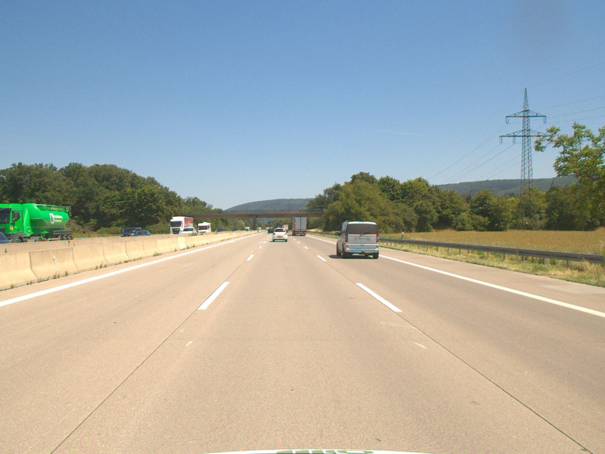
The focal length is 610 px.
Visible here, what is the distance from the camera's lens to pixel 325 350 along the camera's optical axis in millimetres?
7737

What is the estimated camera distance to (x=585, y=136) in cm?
3383

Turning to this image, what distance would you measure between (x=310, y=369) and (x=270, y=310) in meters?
5.09

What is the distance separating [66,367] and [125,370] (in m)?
0.67

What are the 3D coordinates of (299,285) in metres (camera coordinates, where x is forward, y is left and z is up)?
(16.71, 0.09, -1.53)

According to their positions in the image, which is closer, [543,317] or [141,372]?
[141,372]

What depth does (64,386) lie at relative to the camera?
5892 millimetres

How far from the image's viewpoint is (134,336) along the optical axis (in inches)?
338

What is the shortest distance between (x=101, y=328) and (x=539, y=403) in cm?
647

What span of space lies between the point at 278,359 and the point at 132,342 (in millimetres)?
2175

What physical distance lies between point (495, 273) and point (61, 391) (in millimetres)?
18668

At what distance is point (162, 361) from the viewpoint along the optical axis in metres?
7.02

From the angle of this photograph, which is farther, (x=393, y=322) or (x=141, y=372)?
(x=393, y=322)

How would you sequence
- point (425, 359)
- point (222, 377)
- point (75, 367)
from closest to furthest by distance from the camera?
point (222, 377) → point (75, 367) → point (425, 359)

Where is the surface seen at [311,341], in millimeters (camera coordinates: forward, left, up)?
(8372, -115, -1492)

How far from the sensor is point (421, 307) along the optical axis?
40.2 feet

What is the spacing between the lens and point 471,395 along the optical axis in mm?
5741

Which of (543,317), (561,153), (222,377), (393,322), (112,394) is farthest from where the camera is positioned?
(561,153)

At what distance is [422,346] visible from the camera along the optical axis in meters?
8.10

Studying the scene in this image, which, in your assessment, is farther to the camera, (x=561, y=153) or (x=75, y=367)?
(x=561, y=153)

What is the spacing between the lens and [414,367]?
683 cm

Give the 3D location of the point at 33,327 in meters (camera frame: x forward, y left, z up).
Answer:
(9.37, 4.16, -1.48)

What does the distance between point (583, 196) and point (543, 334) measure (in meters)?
28.6
